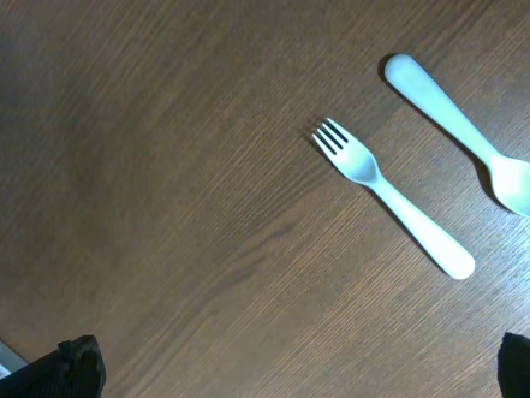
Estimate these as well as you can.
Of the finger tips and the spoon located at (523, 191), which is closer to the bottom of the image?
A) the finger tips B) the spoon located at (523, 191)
A)

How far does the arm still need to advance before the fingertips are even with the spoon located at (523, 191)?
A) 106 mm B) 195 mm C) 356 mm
B)

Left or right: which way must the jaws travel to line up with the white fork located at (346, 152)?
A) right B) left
A)

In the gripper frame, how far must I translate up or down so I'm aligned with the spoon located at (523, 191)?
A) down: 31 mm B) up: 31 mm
A)

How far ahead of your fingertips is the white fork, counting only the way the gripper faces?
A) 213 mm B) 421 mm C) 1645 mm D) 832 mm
A)

